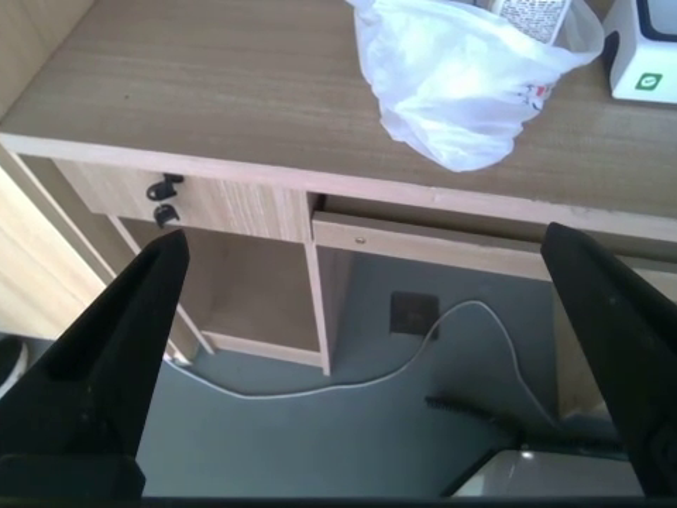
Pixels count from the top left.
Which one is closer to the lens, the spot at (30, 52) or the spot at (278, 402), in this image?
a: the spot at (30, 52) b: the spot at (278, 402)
a
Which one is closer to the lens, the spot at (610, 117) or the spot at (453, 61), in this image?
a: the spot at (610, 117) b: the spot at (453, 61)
b
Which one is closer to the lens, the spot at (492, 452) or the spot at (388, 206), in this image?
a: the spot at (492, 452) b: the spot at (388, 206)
b
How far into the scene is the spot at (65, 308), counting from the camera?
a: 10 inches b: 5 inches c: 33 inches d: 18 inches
c
